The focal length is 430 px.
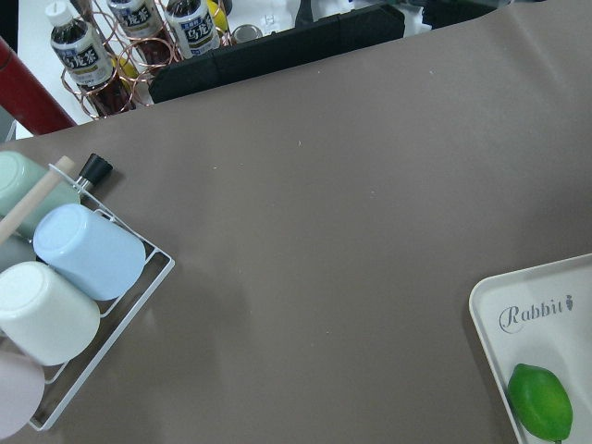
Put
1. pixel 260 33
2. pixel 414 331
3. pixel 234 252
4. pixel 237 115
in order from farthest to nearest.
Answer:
pixel 260 33
pixel 237 115
pixel 234 252
pixel 414 331

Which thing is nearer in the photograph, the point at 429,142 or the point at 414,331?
the point at 414,331

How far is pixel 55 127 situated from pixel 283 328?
48.8cm

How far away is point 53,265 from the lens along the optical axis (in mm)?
384

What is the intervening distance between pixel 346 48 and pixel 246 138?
0.214 metres

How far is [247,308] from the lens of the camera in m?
0.504

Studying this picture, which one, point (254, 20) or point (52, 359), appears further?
point (254, 20)

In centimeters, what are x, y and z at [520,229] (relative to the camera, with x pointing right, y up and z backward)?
(26.6, -0.6, -51.2)

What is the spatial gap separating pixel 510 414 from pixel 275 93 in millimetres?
493

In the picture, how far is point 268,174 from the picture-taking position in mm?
574

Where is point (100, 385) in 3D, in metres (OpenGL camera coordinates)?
(-0.221, -0.181, -0.484)

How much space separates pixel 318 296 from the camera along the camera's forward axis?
0.502m

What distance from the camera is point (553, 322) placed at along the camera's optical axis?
1.533ft

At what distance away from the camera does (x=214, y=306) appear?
50.9 centimetres

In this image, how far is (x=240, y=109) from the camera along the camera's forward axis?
620 millimetres

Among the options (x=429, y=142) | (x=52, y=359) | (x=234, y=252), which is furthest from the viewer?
(x=429, y=142)

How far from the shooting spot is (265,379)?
471mm

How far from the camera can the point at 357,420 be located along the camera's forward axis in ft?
1.465

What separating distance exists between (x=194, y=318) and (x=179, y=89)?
0.346 metres

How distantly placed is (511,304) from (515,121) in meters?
0.250

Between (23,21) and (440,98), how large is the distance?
0.844 m

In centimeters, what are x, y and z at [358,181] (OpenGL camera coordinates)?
(8.0, 5.5, -55.7)
